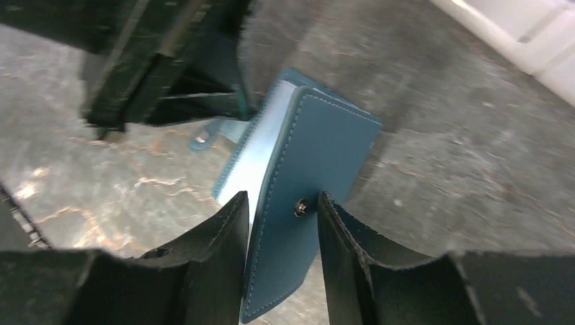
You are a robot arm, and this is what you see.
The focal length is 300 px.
<question>How long would a straight line from point (203, 256) to point (293, 76) be?
A) 31.2 cm
B) 7.5 cm
C) 3.7 cm
D) 15.3 cm</question>
<answer>D</answer>
<question>Quick one: depth of point (288, 193)?
A) 6.2 cm
B) 12.9 cm</question>
<answer>B</answer>
<question>When you look at this photo, can you tell me which of the two, point (293, 76) or point (74, 41), is positioned farther away from the camera that took it?
A) point (74, 41)
B) point (293, 76)</question>
<answer>B</answer>
<question>Not the pixel distance, the real one: how far is point (124, 76) from point (288, 193)?
A) 7.6 cm
B) 3.8 cm</question>
<answer>A</answer>
<question>Determine whether point (558, 135) or point (203, 256) is closer to the camera.
A) point (558, 135)
B) point (203, 256)</question>
<answer>B</answer>
<question>How much distance separates the camera from point (119, 13)?
A) 9.1 cm
B) 14.4 cm</question>
<answer>A</answer>
<question>Determine the distance from point (74, 41) to point (558, 135).
A) 35.5 cm
B) 22.6 cm</question>
<answer>B</answer>
